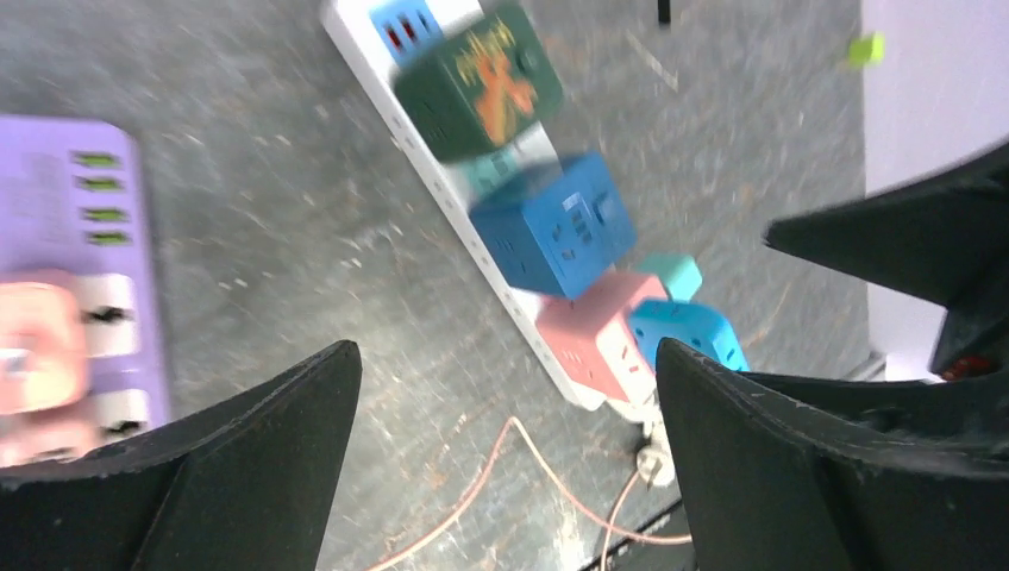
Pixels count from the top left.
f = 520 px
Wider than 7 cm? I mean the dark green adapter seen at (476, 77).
No
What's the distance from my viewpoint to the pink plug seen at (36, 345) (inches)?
6.5 in
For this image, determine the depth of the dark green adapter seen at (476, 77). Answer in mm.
229 mm
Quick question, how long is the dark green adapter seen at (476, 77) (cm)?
7.5 cm
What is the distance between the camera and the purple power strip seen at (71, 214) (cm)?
20.1 cm
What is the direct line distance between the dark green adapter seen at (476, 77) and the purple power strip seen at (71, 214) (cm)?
17.3 cm
